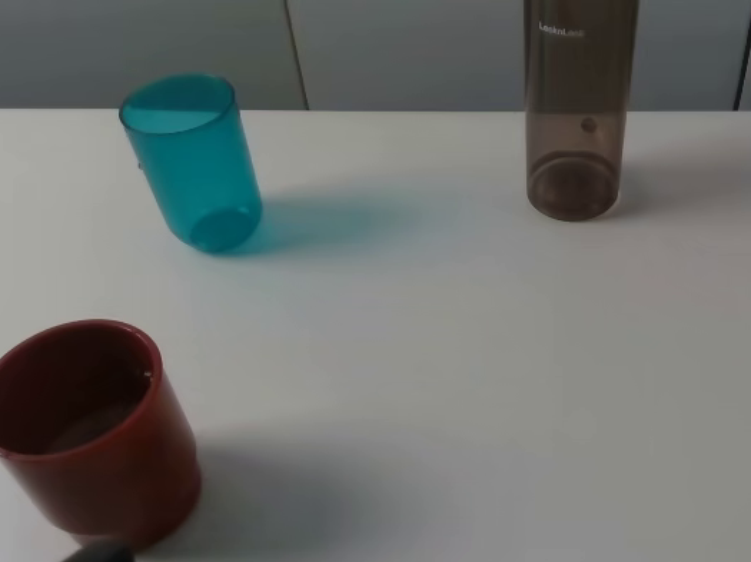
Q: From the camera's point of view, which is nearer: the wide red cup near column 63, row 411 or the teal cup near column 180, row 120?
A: the wide red cup
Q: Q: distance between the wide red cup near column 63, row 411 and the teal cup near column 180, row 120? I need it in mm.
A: about 215 millimetres
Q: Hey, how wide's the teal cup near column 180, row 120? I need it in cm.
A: about 6.2 centimetres
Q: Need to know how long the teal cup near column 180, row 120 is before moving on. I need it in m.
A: about 0.109 metres
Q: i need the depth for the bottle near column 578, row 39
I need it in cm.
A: about 47.9 centimetres
